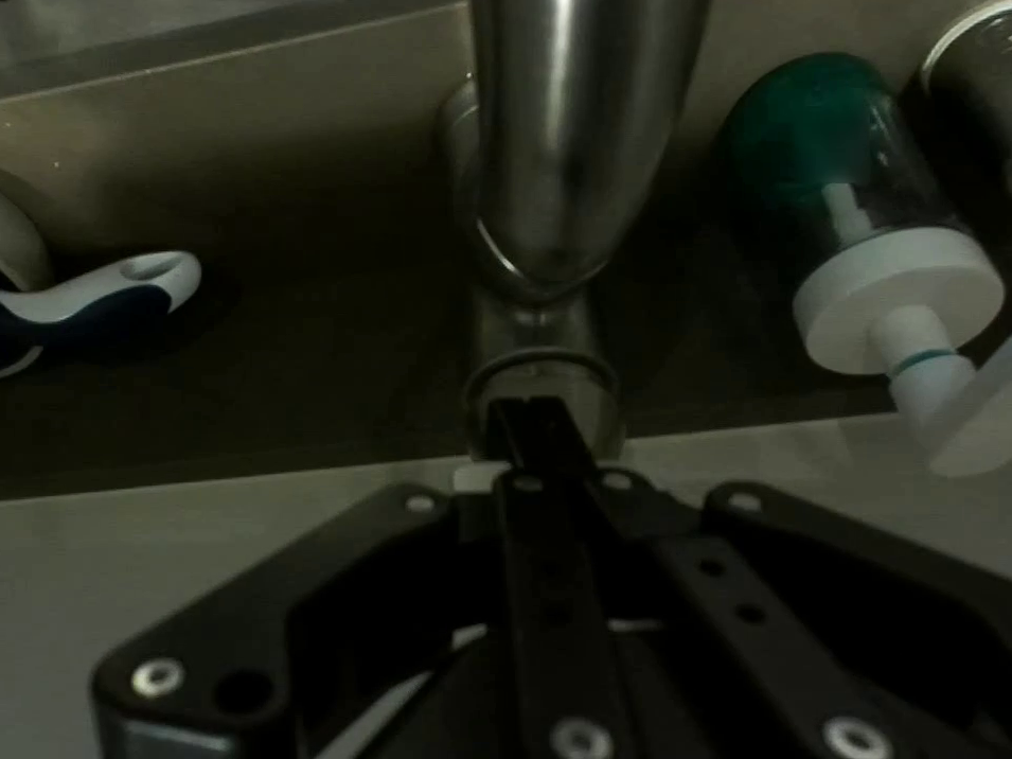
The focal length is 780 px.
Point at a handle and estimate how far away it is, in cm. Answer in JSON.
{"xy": [136, 288], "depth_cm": 35.3}
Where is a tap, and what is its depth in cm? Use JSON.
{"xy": [583, 55], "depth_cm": 10.6}
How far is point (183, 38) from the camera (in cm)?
32.0
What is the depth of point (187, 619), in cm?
9.6
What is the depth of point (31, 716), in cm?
33.6
